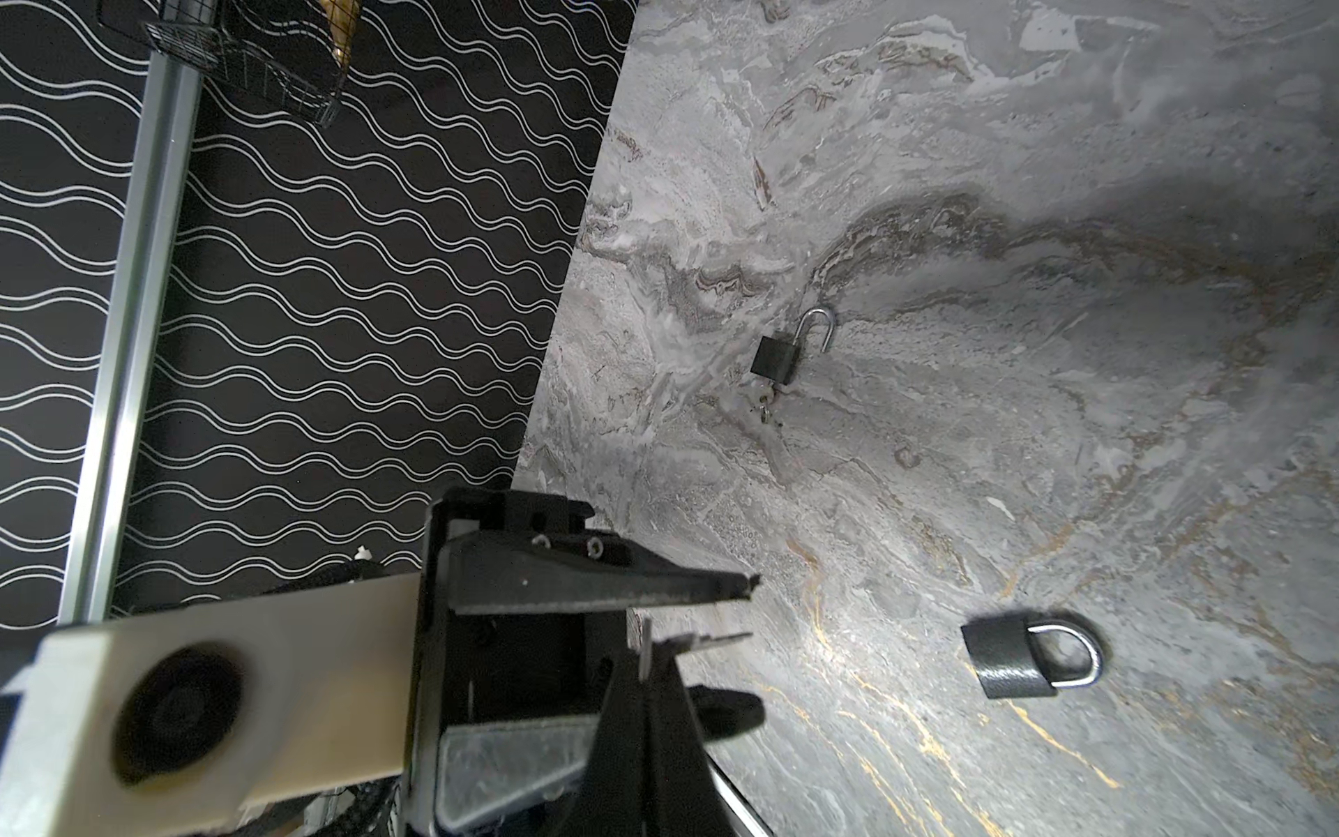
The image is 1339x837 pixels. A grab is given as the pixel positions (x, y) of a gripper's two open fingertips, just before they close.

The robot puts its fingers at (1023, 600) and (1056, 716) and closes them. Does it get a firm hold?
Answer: Yes

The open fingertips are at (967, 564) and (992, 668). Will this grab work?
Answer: No

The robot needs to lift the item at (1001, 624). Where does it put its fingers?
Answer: [[1015, 591], [1059, 726]]

